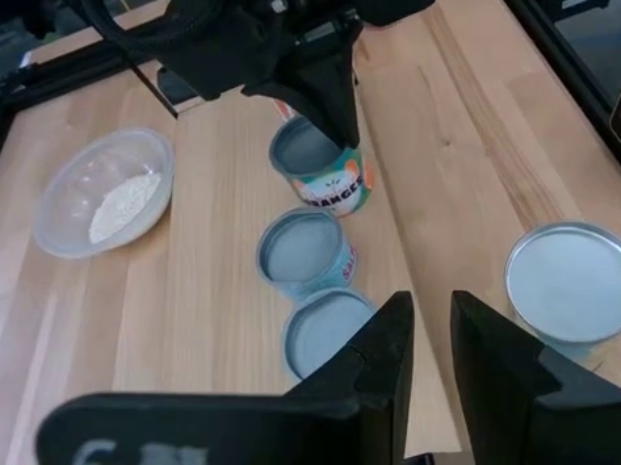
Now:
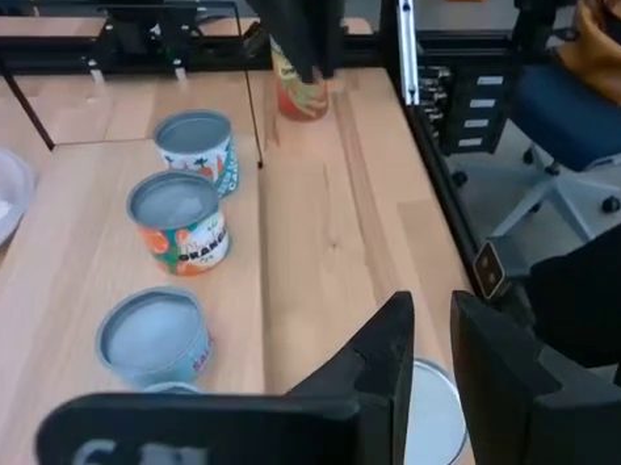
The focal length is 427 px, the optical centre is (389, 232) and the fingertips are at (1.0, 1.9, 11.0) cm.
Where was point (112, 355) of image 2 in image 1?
[272, 273]
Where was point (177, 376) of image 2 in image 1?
[331, 283]
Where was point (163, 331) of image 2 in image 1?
[310, 248]
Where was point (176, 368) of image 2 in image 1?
[328, 277]
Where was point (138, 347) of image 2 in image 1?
[292, 264]
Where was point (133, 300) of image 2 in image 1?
[277, 224]
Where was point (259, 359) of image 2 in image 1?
[402, 261]
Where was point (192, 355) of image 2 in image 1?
[339, 264]
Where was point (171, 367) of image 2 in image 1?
[322, 277]
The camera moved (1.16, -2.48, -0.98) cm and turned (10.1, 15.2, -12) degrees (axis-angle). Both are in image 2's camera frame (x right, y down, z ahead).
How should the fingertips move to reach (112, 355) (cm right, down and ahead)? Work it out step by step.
Match in image 1: (272, 273)
Lens distortion: small
Corrected for the turn = (272, 273) rotated by (-10.1, -15.2, 12) degrees = (116, 318)
Parallax in y = 318 - 355 = -37 px
Pixels from centre = 318 - 232 = 86 px
Depth = (focal length * move down - pixels from centre * move ahead) / parallax = (427 * (-2.48) - 86 * (-0.98)) / (-37) = (-1058.96 - (-84.28)) / (-37) = -974.68 / (-37) = 26.3 cm
Right of the camera ~ -17.3 cm
Down from the camera ~ 7.7 cm
Offset = (right, down, depth) - fingertips = (-17.3, 7.7, 26.3) - (1.0, 1.9, 11.0) = (-18.3, 5.8, 15.3) cm
Would closing now pinch that exact spot? no
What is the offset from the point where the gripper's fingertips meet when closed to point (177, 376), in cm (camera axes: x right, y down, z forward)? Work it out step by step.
Match in image 1: (331, 283)
Lens distortion: small
Corrected for the turn = (331, 283) rotated by (-10.1, -15.2, 12) degrees = (185, 341)
Parallax in y = 341 - 376 = -35 px
Pixels from centre = 341 - 232 = 109 px
Depth = (focal length * move down - pixels from centre * move ahead) / parallax = (427 * (-2.48) - 109 * (-0.98)) / (-35) = (-1058.96 - (-106.82)) / (-35) = -952.14 / (-35) = 27.2 cm
Right of the camera ~ -13.6 cm
Down from the camera ~ 9.3 cm
Offset = (right, down, depth) - fingertips = (-13.6, 9.3, 27.2) - (1.0, 1.9, 11.0) = (-14.6, 7.4, 16.2) cm
Would closing now pinch that exact spot? no
